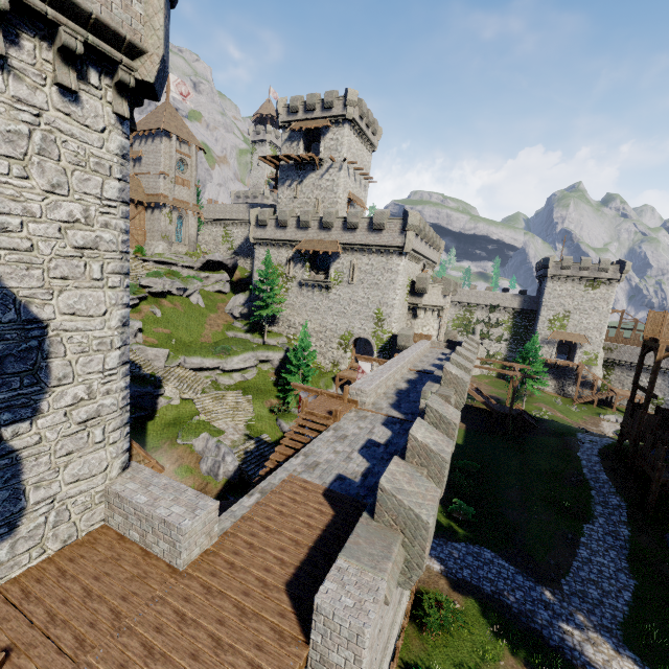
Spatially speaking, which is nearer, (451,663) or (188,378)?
(451,663)

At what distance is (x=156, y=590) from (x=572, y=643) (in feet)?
67.8

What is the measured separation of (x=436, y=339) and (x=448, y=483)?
18746 millimetres

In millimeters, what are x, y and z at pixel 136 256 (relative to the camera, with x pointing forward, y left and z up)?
(45250, 26796, 10535)

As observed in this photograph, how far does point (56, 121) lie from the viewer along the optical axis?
5.92m

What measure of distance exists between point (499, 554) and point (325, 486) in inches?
716

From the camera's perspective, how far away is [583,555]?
21344 mm

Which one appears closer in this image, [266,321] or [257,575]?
[257,575]

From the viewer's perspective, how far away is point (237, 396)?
103 ft

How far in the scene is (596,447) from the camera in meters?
31.9

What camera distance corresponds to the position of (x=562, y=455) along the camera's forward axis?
31781 millimetres

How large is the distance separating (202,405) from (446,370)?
2206 cm

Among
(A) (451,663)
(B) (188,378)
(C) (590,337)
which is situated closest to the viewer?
(A) (451,663)

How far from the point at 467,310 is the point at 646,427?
40967 mm

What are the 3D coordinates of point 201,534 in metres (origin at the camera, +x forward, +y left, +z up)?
(7.30, 2.91, -4.37)

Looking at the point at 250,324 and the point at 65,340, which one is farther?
the point at 250,324

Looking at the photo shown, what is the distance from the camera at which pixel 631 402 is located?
96.1ft

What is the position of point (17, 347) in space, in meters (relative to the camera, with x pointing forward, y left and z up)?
(5.93, 5.62, -0.23)

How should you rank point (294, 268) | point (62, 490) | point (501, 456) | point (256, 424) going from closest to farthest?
1. point (62, 490)
2. point (256, 424)
3. point (501, 456)
4. point (294, 268)

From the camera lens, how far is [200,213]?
50.2m

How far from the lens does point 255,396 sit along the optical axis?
32281mm

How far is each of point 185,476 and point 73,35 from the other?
24.6 m

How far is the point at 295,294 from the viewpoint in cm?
4128
